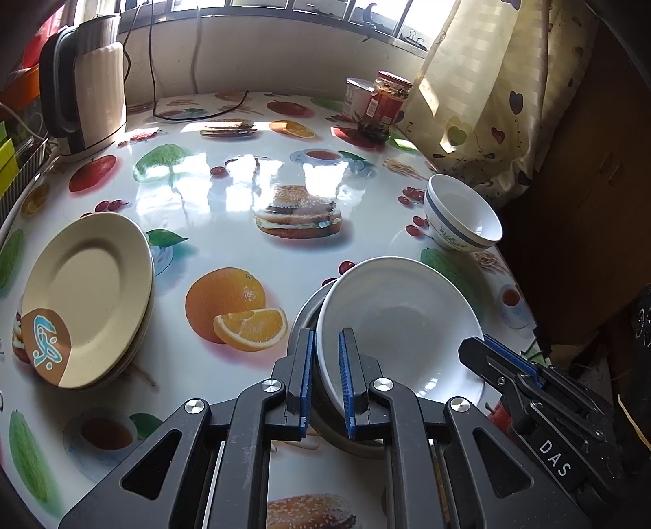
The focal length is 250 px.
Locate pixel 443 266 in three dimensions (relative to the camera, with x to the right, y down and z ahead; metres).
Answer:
(0.140, -0.008, 0.270)

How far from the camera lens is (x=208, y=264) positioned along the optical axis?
19.5cm

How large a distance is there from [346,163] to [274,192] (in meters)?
0.13

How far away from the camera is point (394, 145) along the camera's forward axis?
0.43 metres

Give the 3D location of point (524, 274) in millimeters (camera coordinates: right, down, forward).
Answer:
(770, 3, 734)

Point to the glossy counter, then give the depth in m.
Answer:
(228, 210), 0.232 m

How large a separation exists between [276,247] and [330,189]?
11.5cm

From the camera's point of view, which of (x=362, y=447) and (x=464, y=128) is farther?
(x=464, y=128)

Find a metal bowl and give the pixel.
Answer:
(304, 321)

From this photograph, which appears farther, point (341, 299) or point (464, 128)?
point (464, 128)

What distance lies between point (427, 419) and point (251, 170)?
29.8cm

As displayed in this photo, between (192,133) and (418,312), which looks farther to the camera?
(192,133)

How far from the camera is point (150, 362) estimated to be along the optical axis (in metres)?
0.14

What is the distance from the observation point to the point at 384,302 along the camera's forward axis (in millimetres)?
154

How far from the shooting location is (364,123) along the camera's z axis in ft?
1.30

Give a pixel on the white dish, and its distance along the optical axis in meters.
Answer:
[401,329], 0.157 meters

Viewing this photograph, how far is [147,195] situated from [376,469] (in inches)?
13.25

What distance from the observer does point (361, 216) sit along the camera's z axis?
0.28 m

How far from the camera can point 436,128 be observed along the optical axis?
1.620 feet

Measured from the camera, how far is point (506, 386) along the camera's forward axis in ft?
0.31
